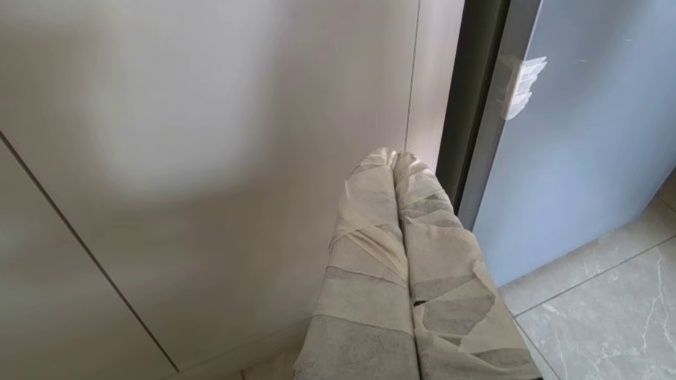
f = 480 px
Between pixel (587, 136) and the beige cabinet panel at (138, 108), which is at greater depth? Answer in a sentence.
I'd go with pixel (587, 136).
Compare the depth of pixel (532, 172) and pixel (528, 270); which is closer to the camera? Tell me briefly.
Pixel (532, 172), it seems.
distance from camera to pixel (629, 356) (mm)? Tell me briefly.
Roughly 1072 millimetres.
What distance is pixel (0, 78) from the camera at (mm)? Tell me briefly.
Close to 441 millimetres.
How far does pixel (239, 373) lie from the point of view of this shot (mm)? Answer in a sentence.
That's 1060 millimetres.
